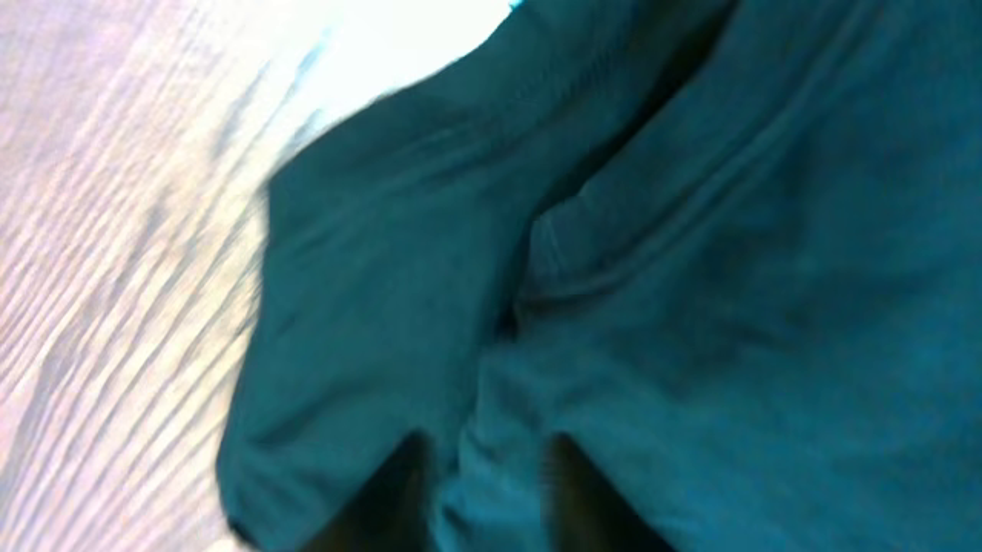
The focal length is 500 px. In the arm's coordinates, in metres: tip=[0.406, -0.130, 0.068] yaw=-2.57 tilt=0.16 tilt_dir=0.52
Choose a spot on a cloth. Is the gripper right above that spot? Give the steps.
Cloth: at (625, 244)
Going straight down, the gripper lands at: (525, 289)
Error right in the image ≈ 0.029 m
Error up in the image ≈ 0.019 m
Image right, in the arm's axes = (cos(yaw), sin(yaw)) = (cos(-2.57), sin(-2.57)) = (-0.841, -0.541)
Image up, in the arm's axes = (-sin(yaw), cos(yaw)) = (0.541, -0.841)
Move = error right × image right + error up × image up = 0.029 × (-0.841, -0.541) + 0.019 × (0.541, -0.841) = (-0.014, -0.032) m
Goal = tip + move = (0.406, -0.130) + (-0.014, -0.032) = (0.392, -0.162) m
Length of the move = √((-0.014)² + (-0.032)²) = 0.035 m
Lined up (within 0.02 m)? 0.035 ≥ 0.02, so no
